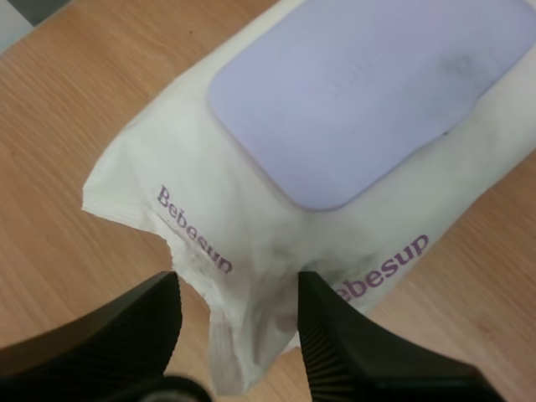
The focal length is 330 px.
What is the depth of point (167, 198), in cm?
12.4
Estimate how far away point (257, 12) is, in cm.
22.1
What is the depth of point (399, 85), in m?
0.112
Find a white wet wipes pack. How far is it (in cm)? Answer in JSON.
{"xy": [188, 175], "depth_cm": 12.1}
